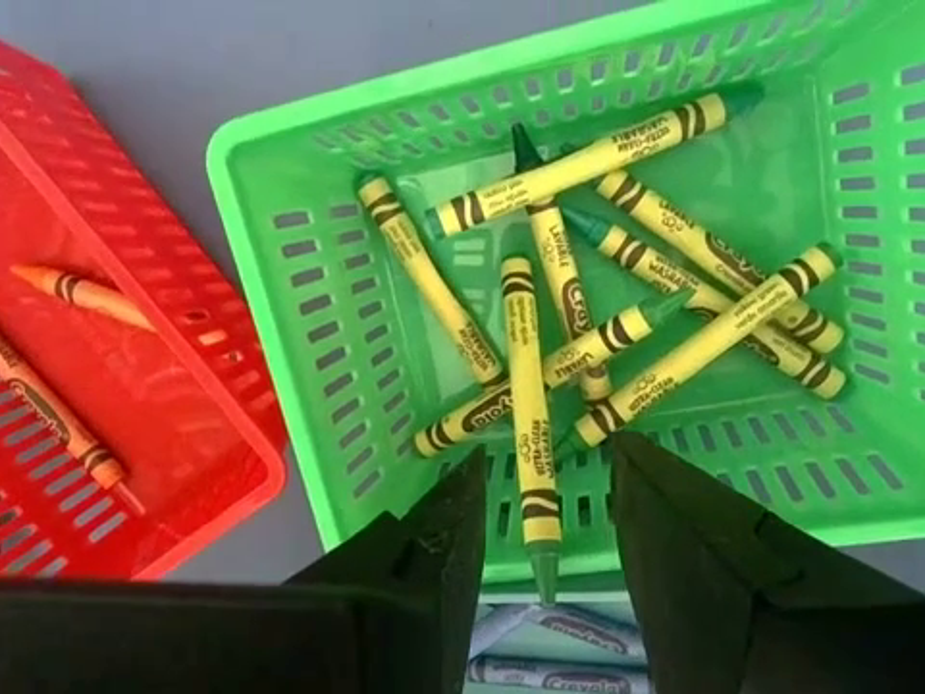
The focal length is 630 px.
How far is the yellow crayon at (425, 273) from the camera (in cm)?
17.9
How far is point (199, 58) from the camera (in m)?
0.18
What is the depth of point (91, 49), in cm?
18.4
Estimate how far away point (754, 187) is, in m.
0.17
